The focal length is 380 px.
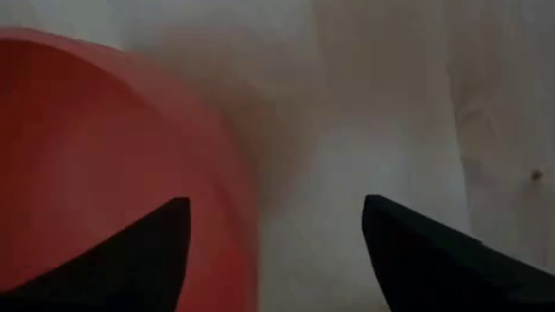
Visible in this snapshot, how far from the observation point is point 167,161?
17.1 cm

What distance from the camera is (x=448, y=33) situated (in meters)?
0.14

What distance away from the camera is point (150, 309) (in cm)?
6.9

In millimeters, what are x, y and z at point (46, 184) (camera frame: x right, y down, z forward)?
(-109, 14, 172)

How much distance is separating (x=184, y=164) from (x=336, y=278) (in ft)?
0.29

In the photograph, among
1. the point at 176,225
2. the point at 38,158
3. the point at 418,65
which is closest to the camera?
the point at 176,225

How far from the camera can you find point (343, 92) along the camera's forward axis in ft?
0.49

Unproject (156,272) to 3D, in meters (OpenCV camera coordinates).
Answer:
(-0.023, 0.022, 0.071)

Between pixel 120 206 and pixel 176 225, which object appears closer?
pixel 176 225

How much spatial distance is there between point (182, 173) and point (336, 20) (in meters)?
0.09

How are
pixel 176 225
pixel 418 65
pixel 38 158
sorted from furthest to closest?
pixel 38 158
pixel 418 65
pixel 176 225

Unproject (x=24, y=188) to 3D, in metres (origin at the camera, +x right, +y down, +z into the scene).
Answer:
(-0.117, 0.016, 0.167)

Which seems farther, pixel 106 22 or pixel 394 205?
pixel 106 22

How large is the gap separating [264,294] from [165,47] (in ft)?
0.42

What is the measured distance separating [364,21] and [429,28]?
0.072ft

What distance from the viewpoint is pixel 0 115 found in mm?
151

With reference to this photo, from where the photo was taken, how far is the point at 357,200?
0.17m

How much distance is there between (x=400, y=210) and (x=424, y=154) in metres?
0.07

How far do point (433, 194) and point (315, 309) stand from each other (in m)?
0.08

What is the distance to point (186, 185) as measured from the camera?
0.17 metres

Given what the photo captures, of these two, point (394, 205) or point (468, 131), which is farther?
point (468, 131)

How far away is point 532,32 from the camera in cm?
13.2

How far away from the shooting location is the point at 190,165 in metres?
0.17
